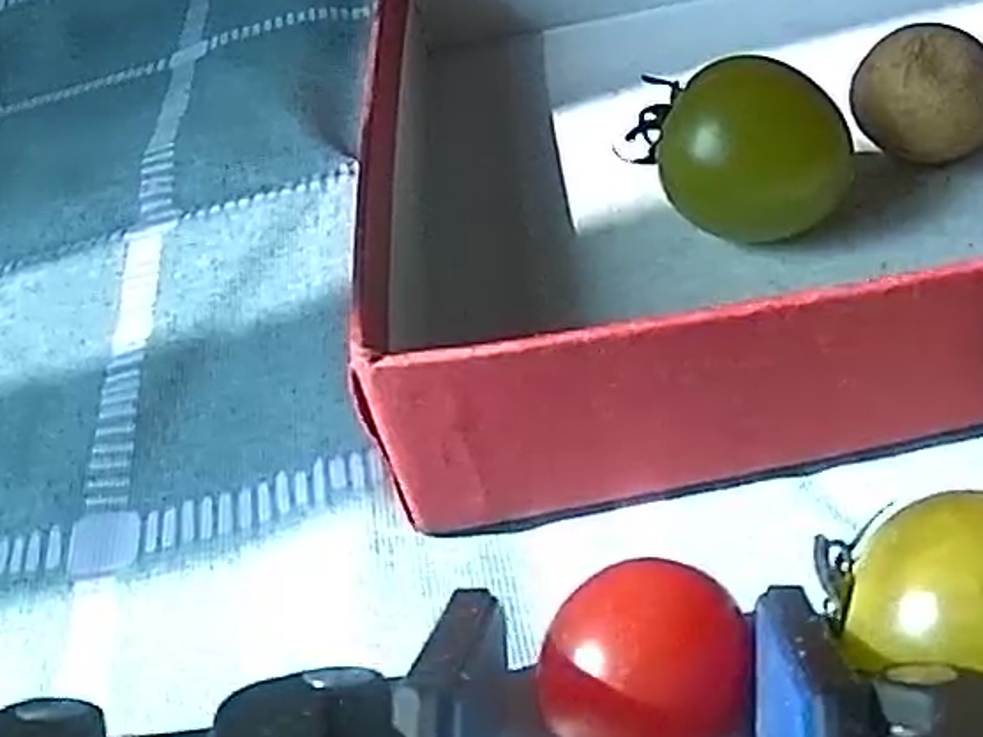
1. With x counting up from the image's left edge, would assigning the green tomato at [756, 148]'s x to the brown longan by mistake give an x that is too large or too small?
[A] too large
[B] too small
[B] too small
2. Numbering the items starting from the image's right edge, which gets number 1, the green tomato at [756, 148] or the brown longan?
[A] the brown longan
[B] the green tomato
[A] the brown longan
3. If the robot was trying to centre the shallow red tray at [934, 372], did its aim overshoot to the left?
[A] yes
[B] no
[A] yes
4. If the shallow red tray at [934, 372] gets towed away from the middle of the image, which side goes first, left or right?
[A] right
[B] left
[A] right
